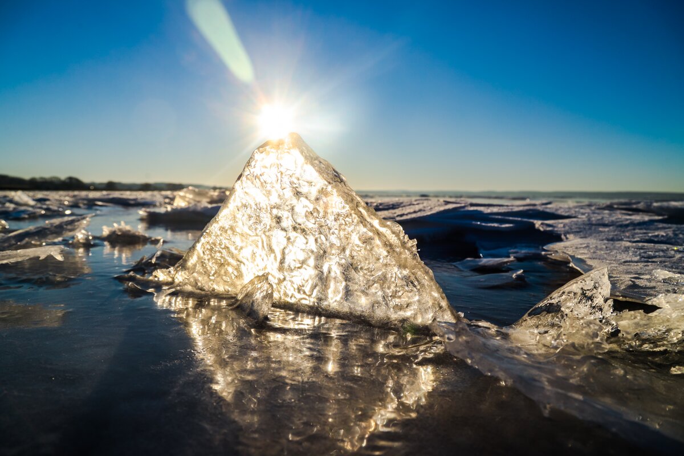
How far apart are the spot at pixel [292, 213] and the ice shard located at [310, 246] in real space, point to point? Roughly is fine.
Just about 5 cm.
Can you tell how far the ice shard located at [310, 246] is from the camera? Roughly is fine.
Somewhere near 50 cm.
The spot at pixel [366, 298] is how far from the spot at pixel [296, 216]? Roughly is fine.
Straight line: 13 cm.
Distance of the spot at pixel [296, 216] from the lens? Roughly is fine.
Somewhere near 51 cm.
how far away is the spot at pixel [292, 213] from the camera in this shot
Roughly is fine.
About 51 cm.
